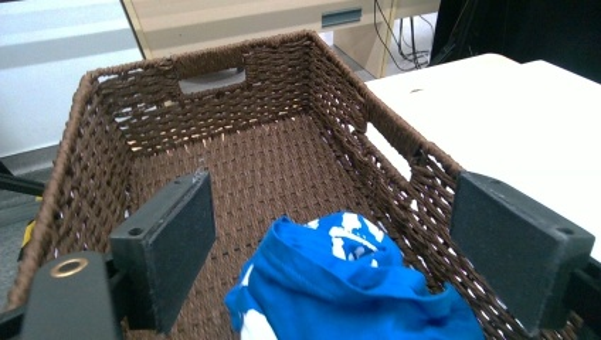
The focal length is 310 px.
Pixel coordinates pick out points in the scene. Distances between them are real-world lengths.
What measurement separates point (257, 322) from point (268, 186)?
0.18 meters

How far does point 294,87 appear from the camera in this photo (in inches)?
16.48

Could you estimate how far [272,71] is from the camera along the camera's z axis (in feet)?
1.29

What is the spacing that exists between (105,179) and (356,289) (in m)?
0.25

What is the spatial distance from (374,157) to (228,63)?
205mm

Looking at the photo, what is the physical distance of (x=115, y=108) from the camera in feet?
1.14

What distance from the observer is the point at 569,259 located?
2.42 inches

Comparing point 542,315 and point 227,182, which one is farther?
point 227,182

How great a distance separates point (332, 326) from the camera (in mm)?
174

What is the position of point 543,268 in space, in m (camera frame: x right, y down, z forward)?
(0.052, 0.021, 0.065)

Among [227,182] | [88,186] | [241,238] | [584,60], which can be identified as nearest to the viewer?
[88,186]

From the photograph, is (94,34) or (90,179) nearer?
(90,179)

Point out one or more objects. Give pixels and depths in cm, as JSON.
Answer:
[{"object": "crumpled blue cloth", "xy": [340, 282], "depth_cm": 16.9}, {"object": "basket floor", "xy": [284, 163], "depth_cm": 38.0}]

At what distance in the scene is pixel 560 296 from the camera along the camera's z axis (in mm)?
64

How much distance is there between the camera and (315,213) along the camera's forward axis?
32.5cm

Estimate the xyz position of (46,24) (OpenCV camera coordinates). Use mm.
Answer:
(-933, -533, 1119)

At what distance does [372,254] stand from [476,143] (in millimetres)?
291

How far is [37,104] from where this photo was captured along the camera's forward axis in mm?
1280
